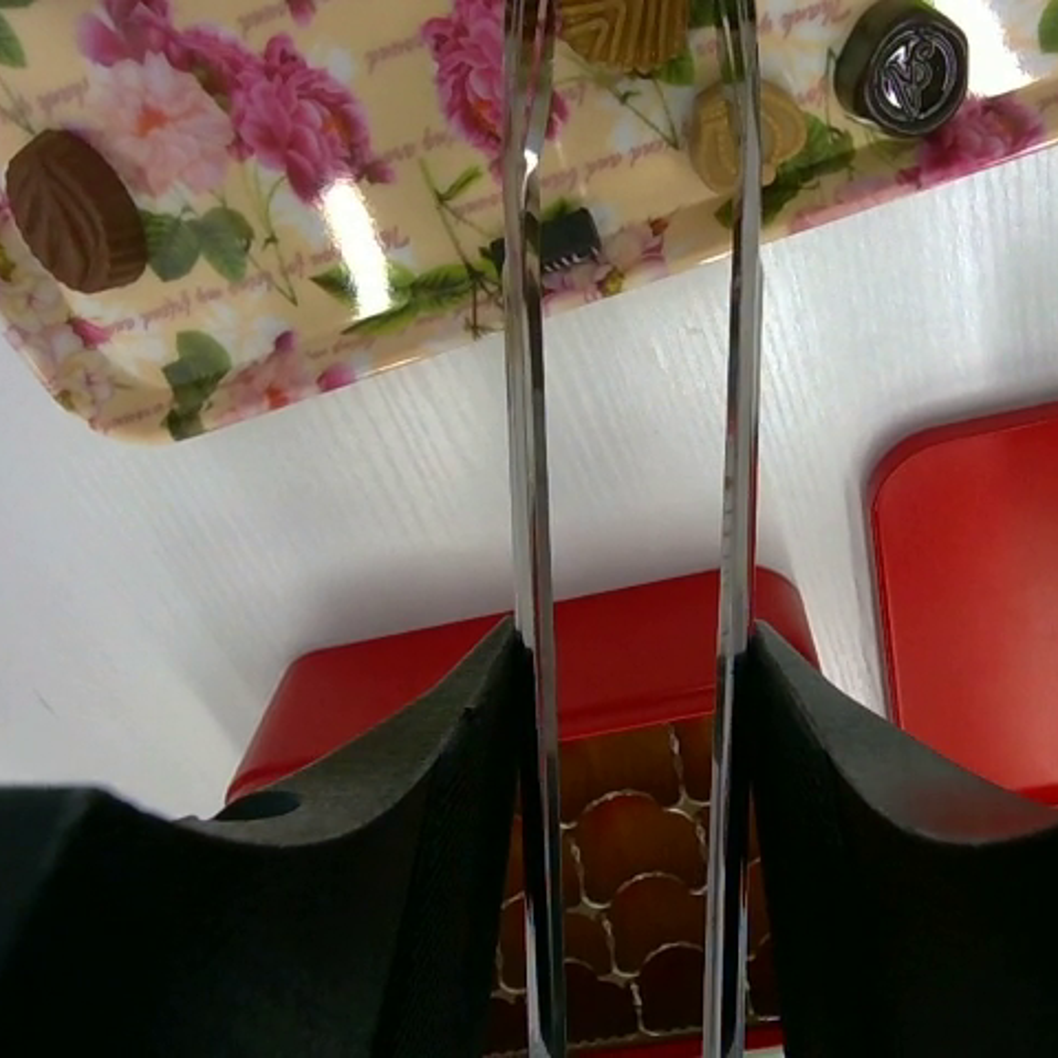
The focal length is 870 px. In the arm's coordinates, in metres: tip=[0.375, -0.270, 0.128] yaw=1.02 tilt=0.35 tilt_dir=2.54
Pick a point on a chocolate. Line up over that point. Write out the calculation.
Chocolate: pixel (73, 210)
Spot straight below the gripper: (627, 401)
Offset right in the picture ≈ -0.126 m
Offset up in the picture ≈ 0.055 m
Picture right, in the arm's axes = (cos(yaw), sin(yaw)) = (cos(1.02), sin(1.02)) = (0.523, 0.852)
Picture up, in the arm's axes = (-sin(yaw), cos(yaw)) = (-0.852, 0.523)
Move = offset right * picture right + offset up * picture up = -0.126 * (0.523, 0.852) + 0.055 * (-0.852, 0.523) = (-0.113, -0.079) m
Goal = tip + move = (0.375, -0.270) + (-0.113, -0.079) = (0.262, -0.349) m
Distance to move = sqrt((-0.113)^2 + (-0.079)^2) = 0.138 m
Lined up before moving (within 0.02 m)? 0.138 >= 0.02, so no
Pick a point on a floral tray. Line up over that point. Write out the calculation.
Floral tray: pixel (300, 144)
Spot straight below the gripper: (627, 401)
Offset right in the picture ≈ -0.077 m
Offset up in the picture ≈ 0.068 m
Picture right, in the arm's axes = (cos(yaw), sin(yaw)) = (cos(1.02), sin(1.02)) = (0.523, 0.852)
Picture up, in the arm's axes = (-sin(yaw), cos(yaw)) = (-0.852, 0.523)
Move = offset right * picture right + offset up * picture up = -0.077 * (0.523, 0.852) + 0.068 * (-0.852, 0.523) = (-0.098, -0.030) m
Goal = tip + move = (0.375, -0.270) + (-0.098, -0.030) = (0.277, -0.300) m
Distance to move = sqrt((-0.098)^2 + (-0.030)^2) = 0.102 m
Lined up before moving (within 0.02 m)? 0.102 >= 0.02, so no
